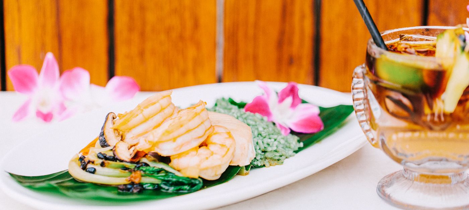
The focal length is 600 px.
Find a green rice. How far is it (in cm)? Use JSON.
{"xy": [262, 136], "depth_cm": 56.2}
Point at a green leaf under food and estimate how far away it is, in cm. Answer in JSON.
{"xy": [118, 197], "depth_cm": 44.9}
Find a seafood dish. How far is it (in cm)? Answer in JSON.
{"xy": [164, 147], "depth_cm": 47.7}
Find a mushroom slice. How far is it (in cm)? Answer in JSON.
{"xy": [109, 132], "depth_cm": 51.0}
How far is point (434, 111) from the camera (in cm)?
42.4
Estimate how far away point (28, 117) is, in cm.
69.9
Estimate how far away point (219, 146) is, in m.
0.485
